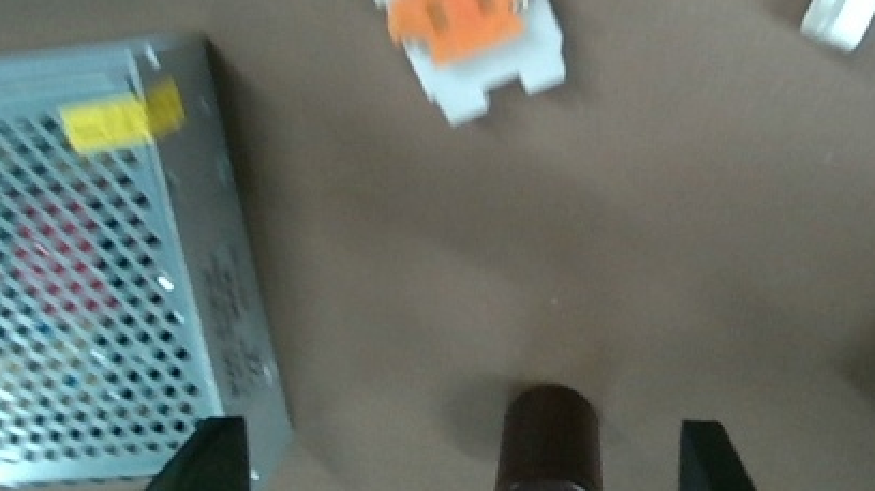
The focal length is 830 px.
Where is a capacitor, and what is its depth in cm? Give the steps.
Position in the image: (547, 489)
Edges: (498, 478), (601, 478)
Span in pixels = 601 - 498 = 103 px
Real span ≈ 2.6 cm
Depth = focal length × real span / span in pixels = 830 × 2.6 / 103 = 21.0 cm
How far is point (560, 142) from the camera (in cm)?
22.8
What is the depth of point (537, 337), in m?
0.245
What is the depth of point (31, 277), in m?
0.209
